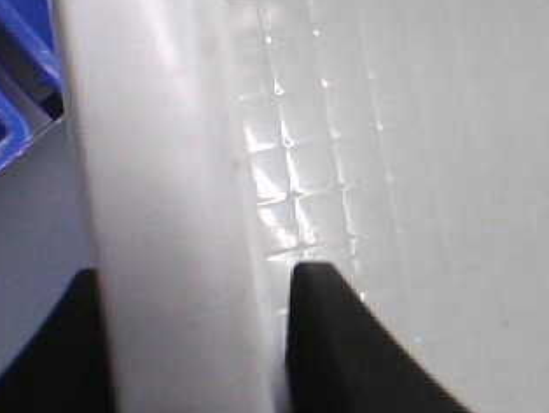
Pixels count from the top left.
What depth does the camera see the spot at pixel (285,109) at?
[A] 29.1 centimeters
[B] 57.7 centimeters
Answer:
[A] 29.1 centimeters
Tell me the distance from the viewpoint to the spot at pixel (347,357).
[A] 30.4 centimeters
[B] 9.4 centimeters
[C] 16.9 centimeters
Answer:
[B] 9.4 centimeters
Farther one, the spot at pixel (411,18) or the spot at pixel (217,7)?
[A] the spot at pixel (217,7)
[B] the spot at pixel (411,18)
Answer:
[B] the spot at pixel (411,18)
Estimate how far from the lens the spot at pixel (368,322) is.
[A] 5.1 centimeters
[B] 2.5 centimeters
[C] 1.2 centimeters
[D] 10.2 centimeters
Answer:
[D] 10.2 centimeters
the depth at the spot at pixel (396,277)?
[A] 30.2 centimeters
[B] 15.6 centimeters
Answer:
[A] 30.2 centimeters
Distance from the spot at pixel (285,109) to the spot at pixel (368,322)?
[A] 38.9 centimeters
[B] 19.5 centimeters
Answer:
[B] 19.5 centimeters
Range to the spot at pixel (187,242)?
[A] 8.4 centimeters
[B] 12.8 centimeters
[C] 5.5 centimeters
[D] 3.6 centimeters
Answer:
[A] 8.4 centimeters
